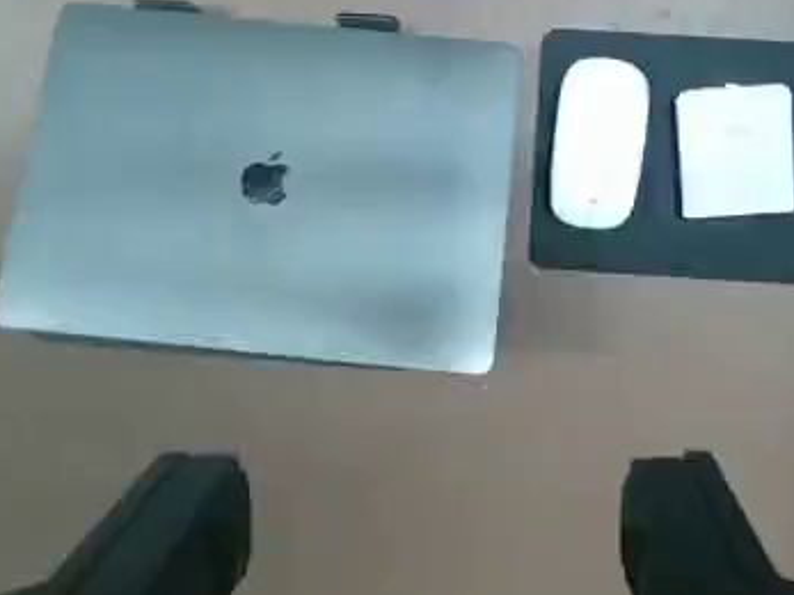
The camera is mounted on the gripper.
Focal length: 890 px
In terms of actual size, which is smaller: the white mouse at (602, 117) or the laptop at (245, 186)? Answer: white mouse
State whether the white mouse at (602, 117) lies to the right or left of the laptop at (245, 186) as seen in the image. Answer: right
